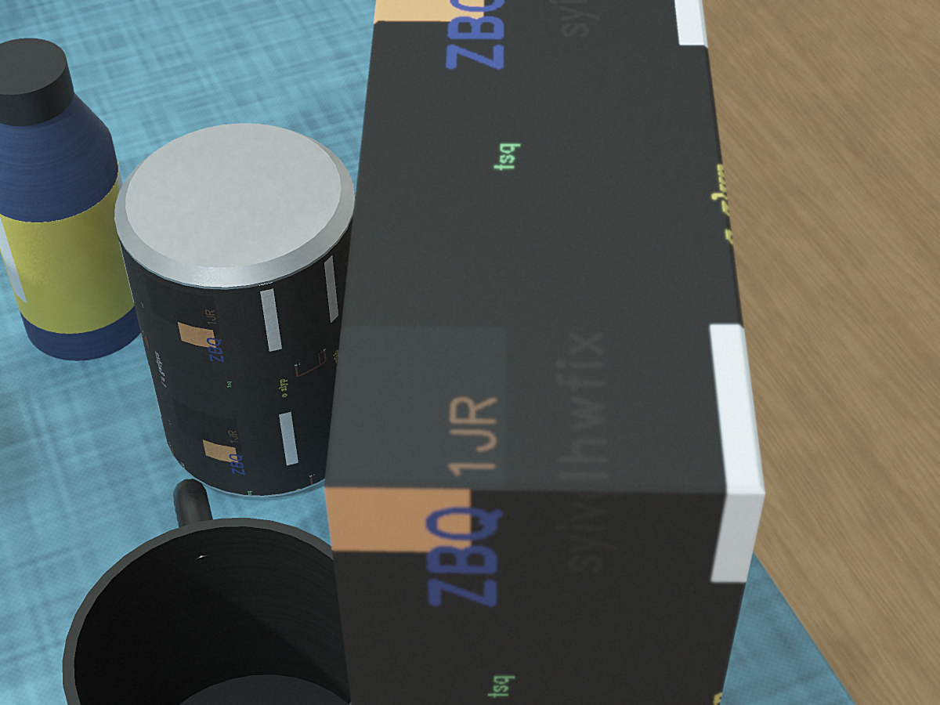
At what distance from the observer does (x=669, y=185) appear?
0.25 metres

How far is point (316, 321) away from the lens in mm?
487

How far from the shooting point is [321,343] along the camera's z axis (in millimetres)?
495

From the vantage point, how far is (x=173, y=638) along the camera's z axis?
0.46 metres

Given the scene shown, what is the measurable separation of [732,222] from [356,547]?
5.200ft

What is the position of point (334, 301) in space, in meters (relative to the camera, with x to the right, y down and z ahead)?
(-0.042, -0.016, 0.489)

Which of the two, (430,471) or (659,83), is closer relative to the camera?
(430,471)

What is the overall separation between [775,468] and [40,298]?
1075 mm

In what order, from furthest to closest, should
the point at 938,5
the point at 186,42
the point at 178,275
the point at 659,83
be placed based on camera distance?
the point at 938,5 → the point at 186,42 → the point at 178,275 → the point at 659,83

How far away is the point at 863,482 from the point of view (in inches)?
59.76

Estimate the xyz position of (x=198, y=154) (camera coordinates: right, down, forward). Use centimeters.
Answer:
(-8.5, -6.2, 49.6)

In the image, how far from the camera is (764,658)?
0.50m

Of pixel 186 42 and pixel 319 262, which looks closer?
pixel 319 262

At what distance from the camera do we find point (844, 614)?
1418 millimetres

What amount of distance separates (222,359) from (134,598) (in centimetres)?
8.4

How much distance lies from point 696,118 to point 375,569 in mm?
93

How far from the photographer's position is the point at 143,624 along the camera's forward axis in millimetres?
446
